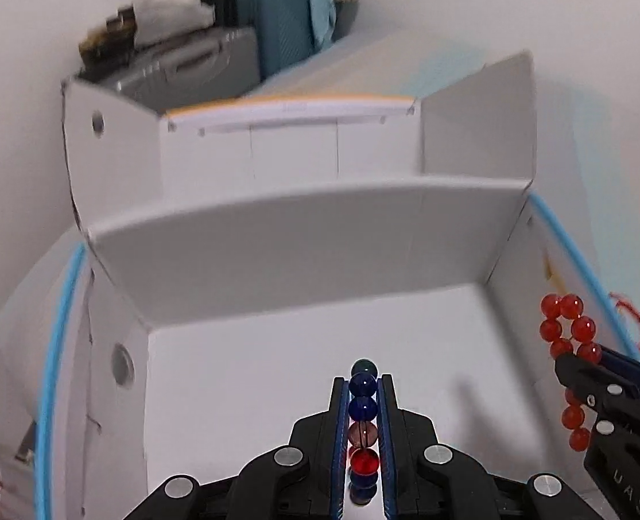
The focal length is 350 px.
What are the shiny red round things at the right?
A string of beads

farther from camera: the spot at pixel [411, 23] than the spot at pixel [189, 186]?
yes

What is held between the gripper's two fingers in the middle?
A strand of beads

Between the spot at pixel [410, 340] and the spot at pixel [312, 69], how much farther out is the latter?
49 cm

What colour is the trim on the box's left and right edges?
Blue

depth from camera for the open white box at [306, 251]
26 cm

